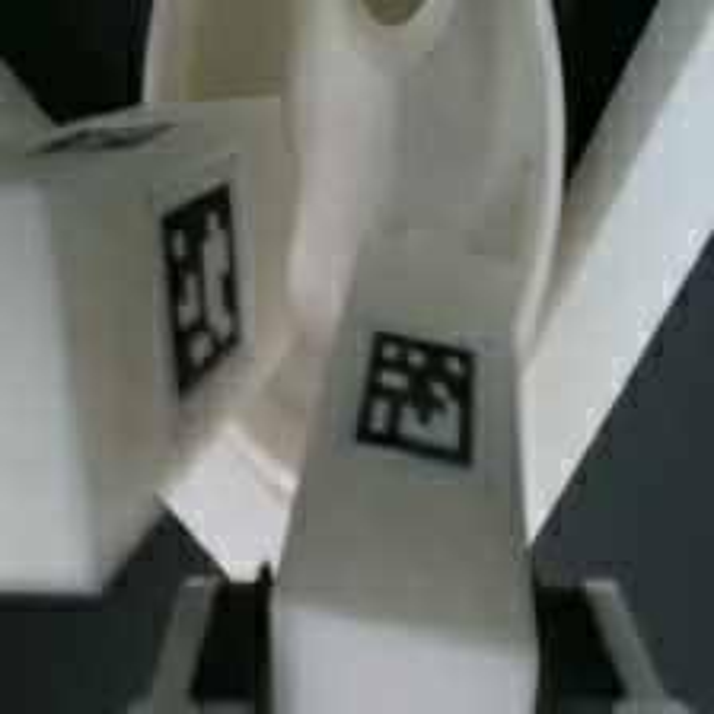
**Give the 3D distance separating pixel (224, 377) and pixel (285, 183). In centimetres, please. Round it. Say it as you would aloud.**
five centimetres

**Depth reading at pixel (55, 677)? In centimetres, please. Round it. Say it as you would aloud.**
twenty centimetres

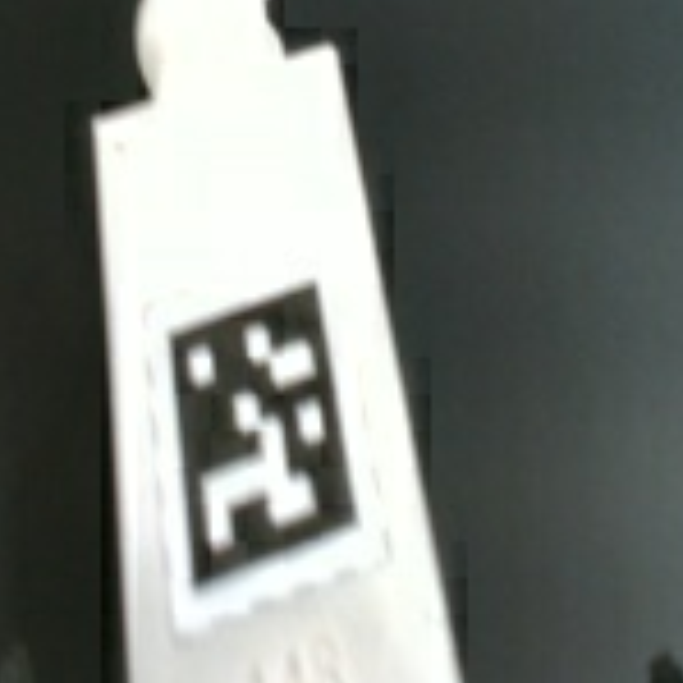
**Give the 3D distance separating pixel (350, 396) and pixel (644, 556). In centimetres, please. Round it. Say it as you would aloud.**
six centimetres

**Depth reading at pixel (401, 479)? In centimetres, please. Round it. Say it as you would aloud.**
nine centimetres

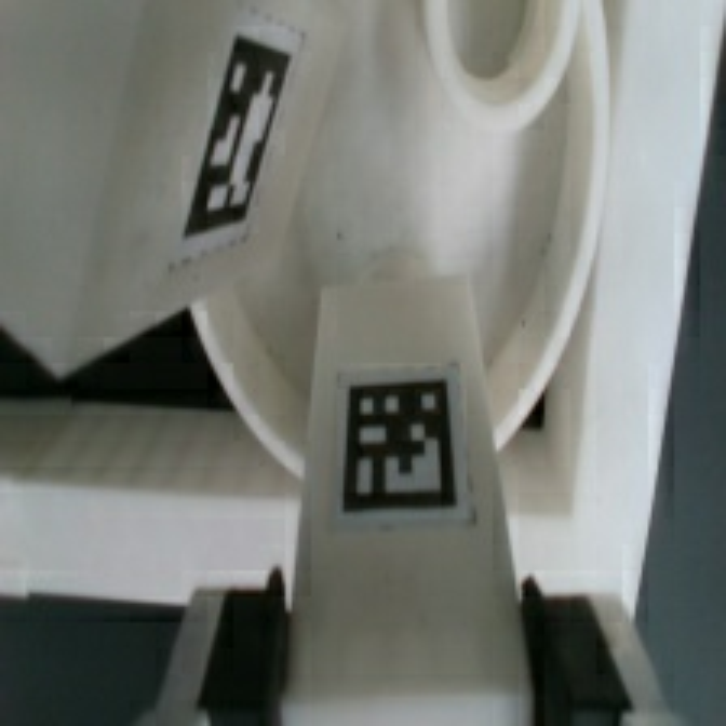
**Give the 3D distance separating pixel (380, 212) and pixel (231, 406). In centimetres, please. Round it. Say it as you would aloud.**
six centimetres

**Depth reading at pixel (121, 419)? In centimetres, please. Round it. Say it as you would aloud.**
fifteen centimetres

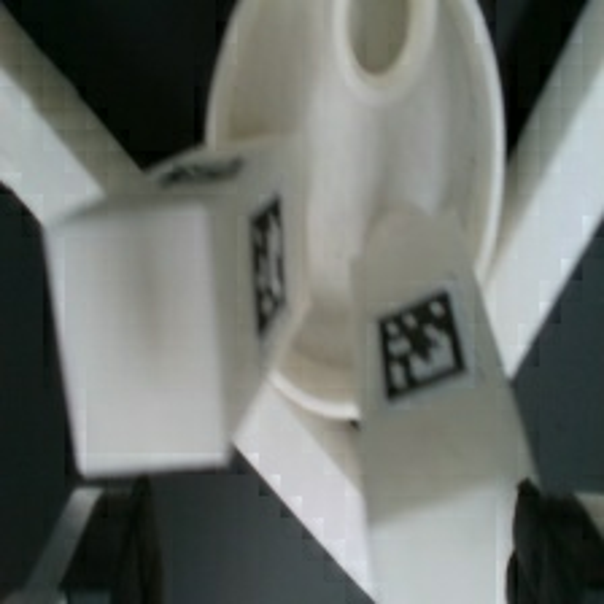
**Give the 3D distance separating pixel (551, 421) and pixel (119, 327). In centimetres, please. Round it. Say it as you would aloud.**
eighteen centimetres

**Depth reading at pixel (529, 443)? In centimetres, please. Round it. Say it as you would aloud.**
nineteen centimetres

